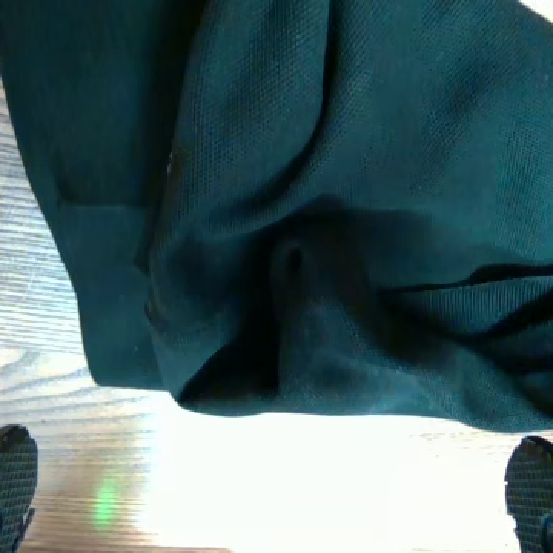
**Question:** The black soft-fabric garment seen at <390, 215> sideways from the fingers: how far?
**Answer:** 38 millimeters right

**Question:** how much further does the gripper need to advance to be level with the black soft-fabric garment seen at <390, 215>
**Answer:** around 84 millimeters

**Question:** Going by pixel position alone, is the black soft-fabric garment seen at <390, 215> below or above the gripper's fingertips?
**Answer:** above

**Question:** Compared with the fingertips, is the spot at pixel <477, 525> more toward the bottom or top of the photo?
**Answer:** bottom

